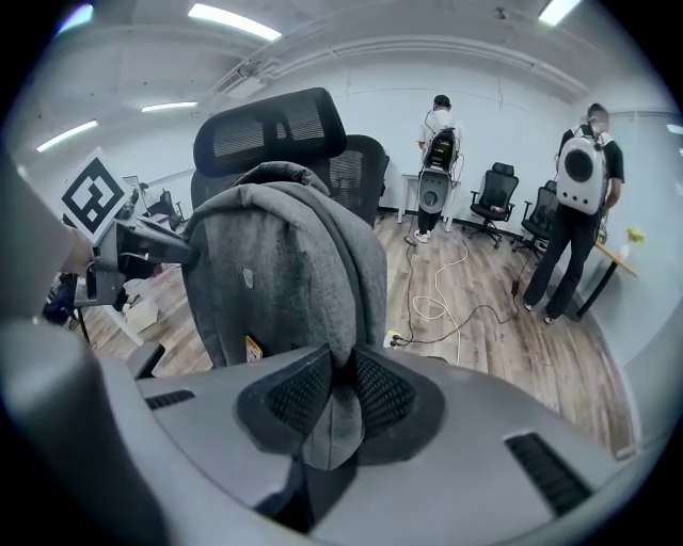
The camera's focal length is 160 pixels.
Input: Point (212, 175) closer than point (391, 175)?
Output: Yes.
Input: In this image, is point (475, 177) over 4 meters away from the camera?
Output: No.
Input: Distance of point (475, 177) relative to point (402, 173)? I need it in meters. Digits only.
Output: 1.21
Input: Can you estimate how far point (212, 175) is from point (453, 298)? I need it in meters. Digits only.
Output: 1.53
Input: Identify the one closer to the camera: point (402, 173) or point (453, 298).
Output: point (453, 298)
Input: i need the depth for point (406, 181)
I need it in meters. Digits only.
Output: 2.33
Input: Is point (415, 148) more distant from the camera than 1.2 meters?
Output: Yes.
